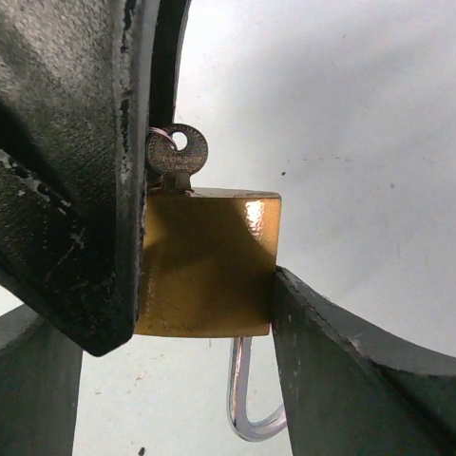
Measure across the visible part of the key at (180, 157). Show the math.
Real size ≈ 2.0 cm
Endpoints: (156, 169), (207, 144)
Size in pixels = √((207 − 156)² + (169 − 144)²) = 57 px
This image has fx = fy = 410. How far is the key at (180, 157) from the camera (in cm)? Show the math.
Distance = focal length × real size / size in pixels = 410 × 2.0 / 57 = 14.4 cm
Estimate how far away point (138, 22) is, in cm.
5.6
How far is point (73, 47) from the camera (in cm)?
5.7
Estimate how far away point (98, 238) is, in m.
0.075
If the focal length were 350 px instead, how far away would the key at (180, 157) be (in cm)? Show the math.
Distance = focal length × real size / size in pixels = 350 × 2.0 / 57 = 12.3 cm
